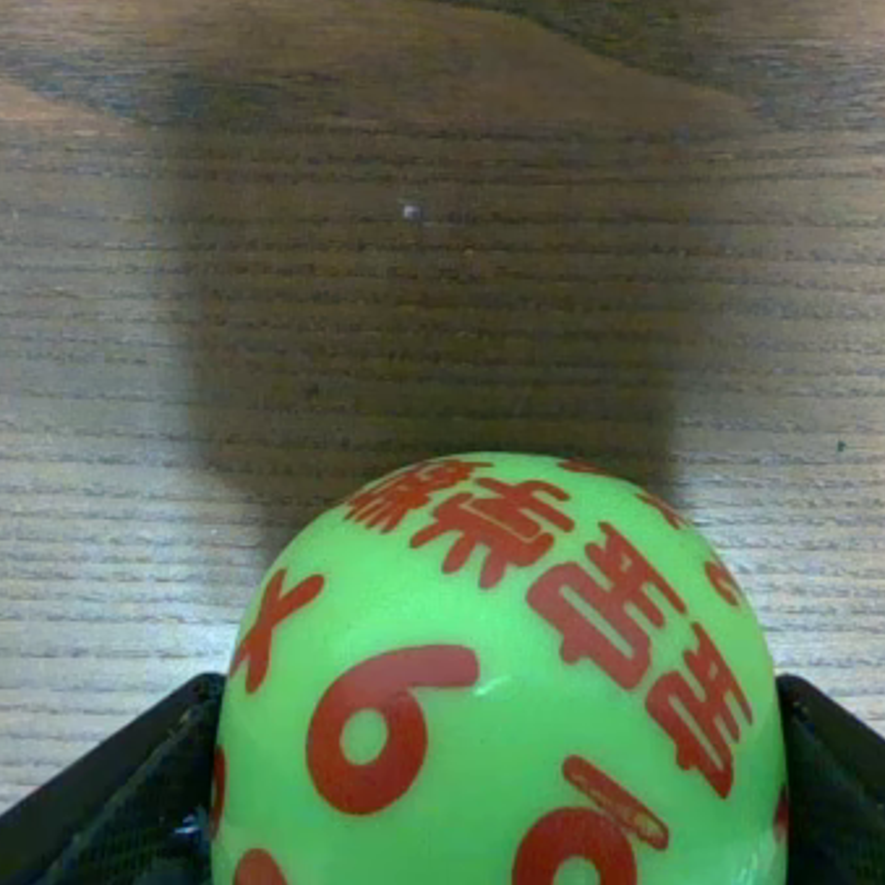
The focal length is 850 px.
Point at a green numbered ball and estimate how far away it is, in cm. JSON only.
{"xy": [499, 724], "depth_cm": 7.0}
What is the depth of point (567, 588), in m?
0.08
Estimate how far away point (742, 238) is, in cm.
12.1
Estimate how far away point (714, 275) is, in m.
0.12
